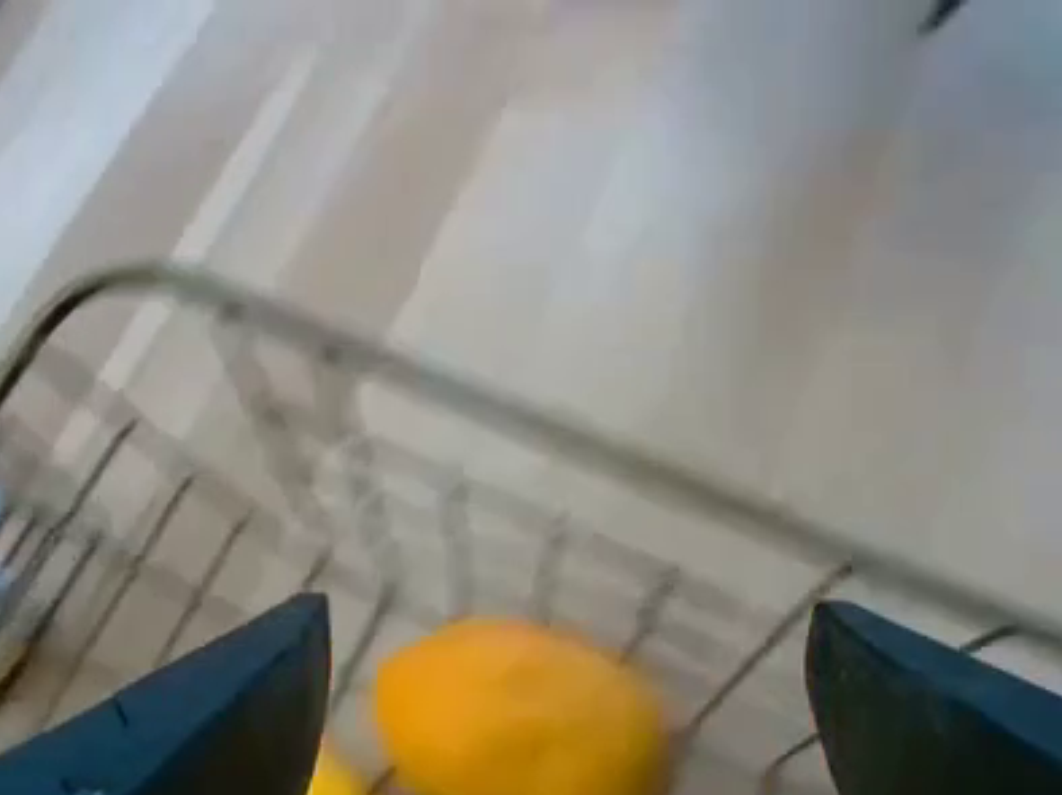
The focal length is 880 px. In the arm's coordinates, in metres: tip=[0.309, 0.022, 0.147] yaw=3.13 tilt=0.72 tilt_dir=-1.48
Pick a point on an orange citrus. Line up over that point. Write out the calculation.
Orange citrus: at (518, 728)
Where the gripper would land: (555, 735)
Gap right in the picture ≈ -0.009 m
Gap up in the picture ≈ 0.002 m
Picture right, in the arm's axes = (cos(yaw), sin(yaw)) = (cos(3.13), sin(3.13)) = (-1.000, 0.012)
Picture up, in the arm's axes = (-sin(yaw), cos(yaw)) = (-0.012, -1.000)
Move = gap right · picture right + gap up · picture up = -0.009 · (-1.000, 0.012) + 0.002 · (-0.012, -1.000) = (0.009, -0.002) m
New position = tip + move = (0.309, 0.022) + (0.009, -0.002) = (0.318, 0.020) m
Length of the move = √(0.009² + (-0.002)²) = 0.009 m
Lined up to begin with (within 0.02 m)? 0.009 < 0.02, so yes
